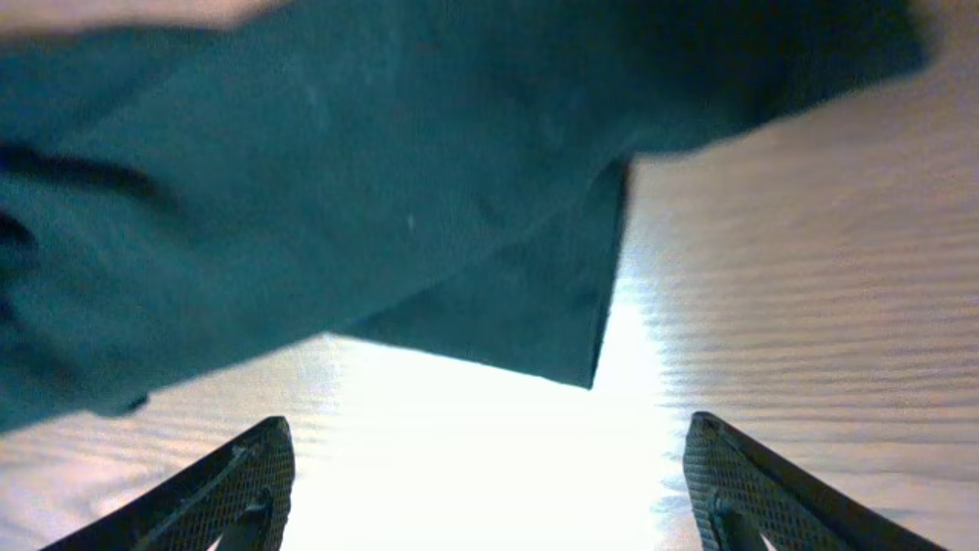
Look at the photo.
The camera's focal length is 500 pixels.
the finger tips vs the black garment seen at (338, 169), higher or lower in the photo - Lower.
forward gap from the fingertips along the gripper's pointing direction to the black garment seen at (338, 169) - 12.4 centimeters.
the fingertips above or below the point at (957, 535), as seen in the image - Above.
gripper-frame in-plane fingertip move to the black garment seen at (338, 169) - Left: 5.9 centimeters and up: 2.7 centimeters.
